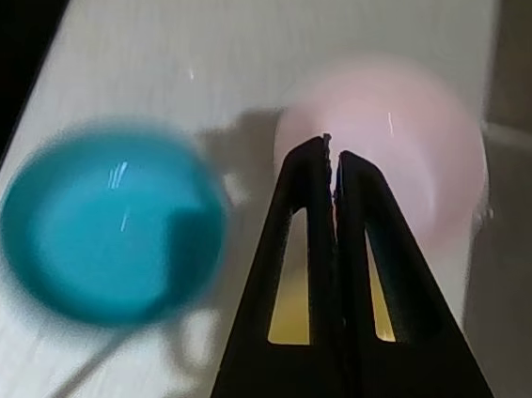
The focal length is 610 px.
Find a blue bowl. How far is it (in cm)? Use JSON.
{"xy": [106, 218], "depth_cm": 31.8}
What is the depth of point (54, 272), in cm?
30.2
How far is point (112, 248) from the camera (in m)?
0.31
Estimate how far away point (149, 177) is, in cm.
32.2
